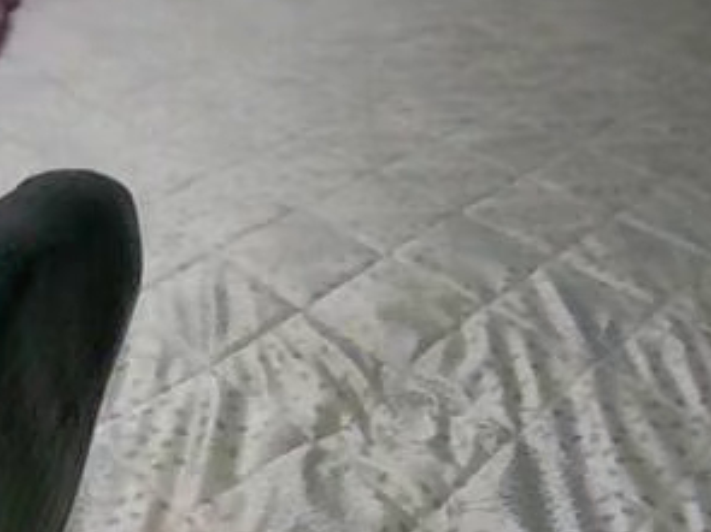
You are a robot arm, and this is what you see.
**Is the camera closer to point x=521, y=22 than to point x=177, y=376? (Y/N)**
N

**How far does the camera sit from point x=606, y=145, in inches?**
36.3

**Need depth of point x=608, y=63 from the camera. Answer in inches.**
42.0

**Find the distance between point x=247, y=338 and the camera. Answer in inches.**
26.9

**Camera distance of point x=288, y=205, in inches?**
32.0

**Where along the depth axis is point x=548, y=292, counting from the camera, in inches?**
29.0

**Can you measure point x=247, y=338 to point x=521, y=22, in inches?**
24.9

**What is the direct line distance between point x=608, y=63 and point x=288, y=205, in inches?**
18.0

